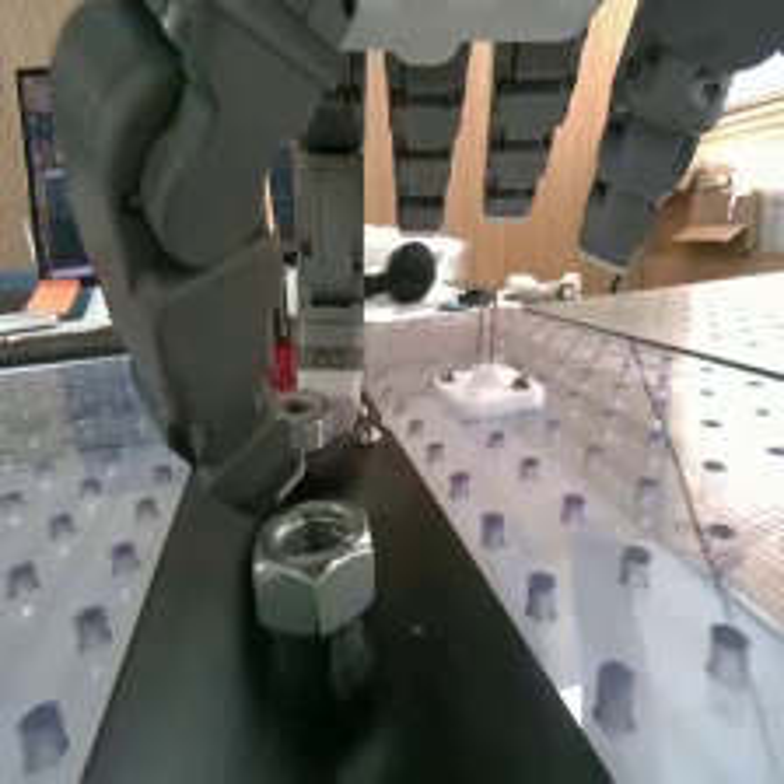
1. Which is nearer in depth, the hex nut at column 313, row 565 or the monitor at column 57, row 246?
hex nut
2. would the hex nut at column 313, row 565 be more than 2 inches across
no
